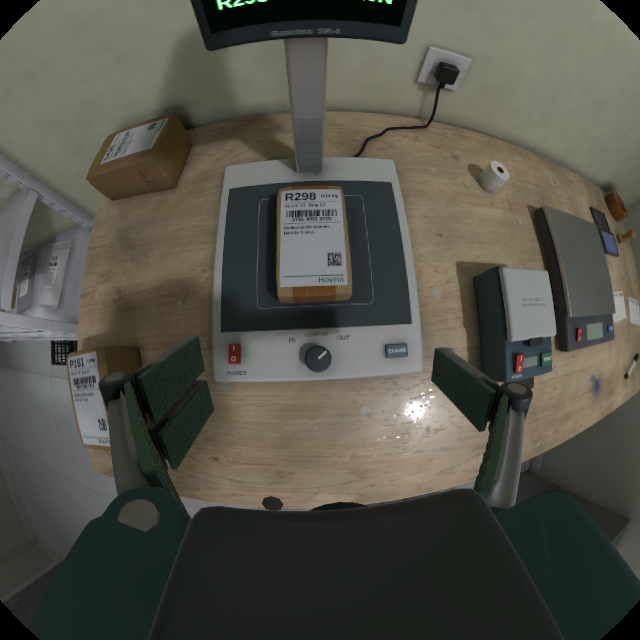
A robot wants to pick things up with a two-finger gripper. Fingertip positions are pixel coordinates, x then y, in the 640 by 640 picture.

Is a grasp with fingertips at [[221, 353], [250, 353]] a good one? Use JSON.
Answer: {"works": true}

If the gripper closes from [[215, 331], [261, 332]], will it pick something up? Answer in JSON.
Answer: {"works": false, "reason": "misses"}

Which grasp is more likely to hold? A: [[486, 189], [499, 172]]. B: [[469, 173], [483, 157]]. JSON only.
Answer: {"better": "A", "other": "slips"}

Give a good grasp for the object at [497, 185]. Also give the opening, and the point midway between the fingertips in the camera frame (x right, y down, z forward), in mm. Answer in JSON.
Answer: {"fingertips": [[479, 166], [503, 191]], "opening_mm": 65, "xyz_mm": [323, -266, 355]}

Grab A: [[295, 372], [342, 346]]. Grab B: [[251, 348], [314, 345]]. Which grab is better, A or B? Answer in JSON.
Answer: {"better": "A", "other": "finger_hits_object"}

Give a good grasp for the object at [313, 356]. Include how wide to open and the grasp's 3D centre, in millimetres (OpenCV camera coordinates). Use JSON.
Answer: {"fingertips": [[297, 362], [339, 355]], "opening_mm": 53, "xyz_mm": [-2, 47, 310]}

